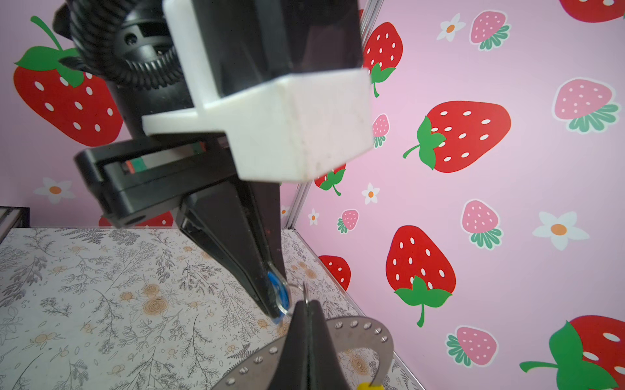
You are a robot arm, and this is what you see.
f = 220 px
Distance of the surface at 333,275 relative to the surface at 506,219?
[1] 0.49 m
[2] 1.03 m
1
Depth check: which is nearer the camera, the surface at 226,328 or the surface at 333,275?
[1] the surface at 333,275
[2] the surface at 226,328
2
does the surface at 506,219 sit further than 1 m away from the lens
[1] No
[2] Yes
1
How far is the surface at 546,185 to the surface at 427,86?
[1] 0.34 m
[2] 0.16 m
1
